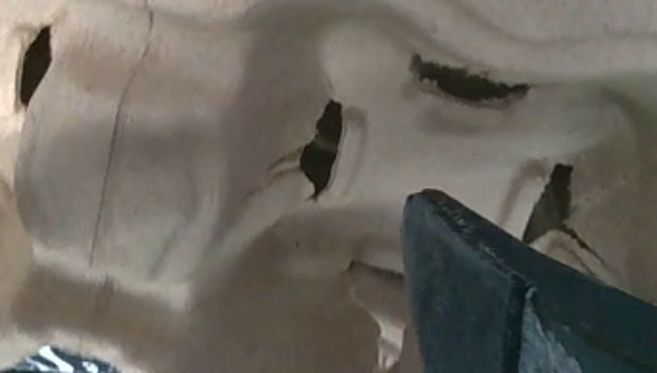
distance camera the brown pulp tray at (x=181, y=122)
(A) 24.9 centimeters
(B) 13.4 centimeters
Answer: (B)
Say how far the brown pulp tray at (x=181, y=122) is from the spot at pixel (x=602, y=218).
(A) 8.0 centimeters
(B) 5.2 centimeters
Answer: (A)
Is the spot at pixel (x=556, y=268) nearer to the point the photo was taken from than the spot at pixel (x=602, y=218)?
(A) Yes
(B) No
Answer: (A)
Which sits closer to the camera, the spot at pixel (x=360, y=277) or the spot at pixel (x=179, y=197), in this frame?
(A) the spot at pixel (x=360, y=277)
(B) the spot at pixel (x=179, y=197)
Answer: (B)
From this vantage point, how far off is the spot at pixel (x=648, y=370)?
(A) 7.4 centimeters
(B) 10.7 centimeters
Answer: (A)
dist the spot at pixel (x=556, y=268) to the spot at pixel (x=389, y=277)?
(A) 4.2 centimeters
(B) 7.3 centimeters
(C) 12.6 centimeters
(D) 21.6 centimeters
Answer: (B)
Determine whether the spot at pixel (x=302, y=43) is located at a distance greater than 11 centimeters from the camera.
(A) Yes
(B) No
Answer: (A)
